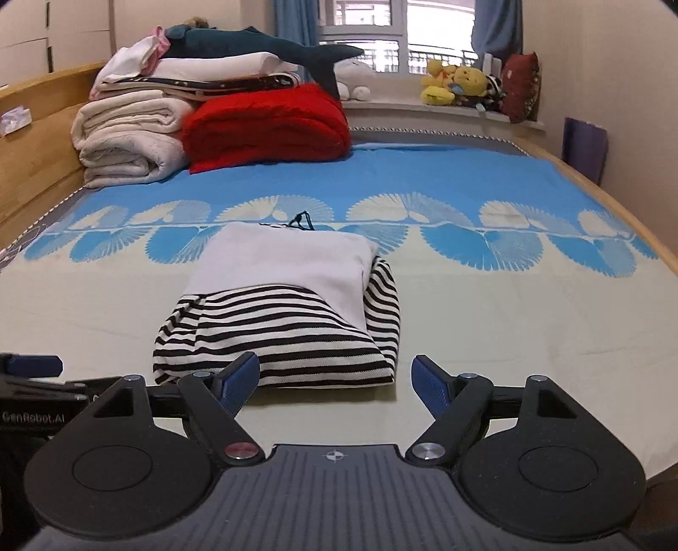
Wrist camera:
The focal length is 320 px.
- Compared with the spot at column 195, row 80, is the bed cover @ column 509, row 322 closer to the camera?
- yes
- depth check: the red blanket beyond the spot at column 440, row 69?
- no
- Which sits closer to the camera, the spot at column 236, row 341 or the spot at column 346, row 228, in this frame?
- The spot at column 236, row 341 sits closer.
